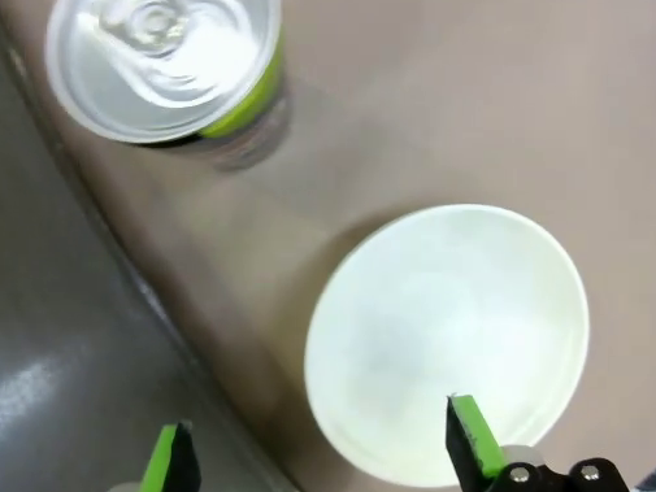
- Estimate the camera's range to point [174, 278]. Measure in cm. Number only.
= 18.5
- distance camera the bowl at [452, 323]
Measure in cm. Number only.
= 19.2
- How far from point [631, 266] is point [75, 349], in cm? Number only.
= 29.0
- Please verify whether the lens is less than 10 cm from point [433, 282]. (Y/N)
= N
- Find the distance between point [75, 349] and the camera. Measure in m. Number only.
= 0.182
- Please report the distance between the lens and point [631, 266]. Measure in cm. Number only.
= 23.1
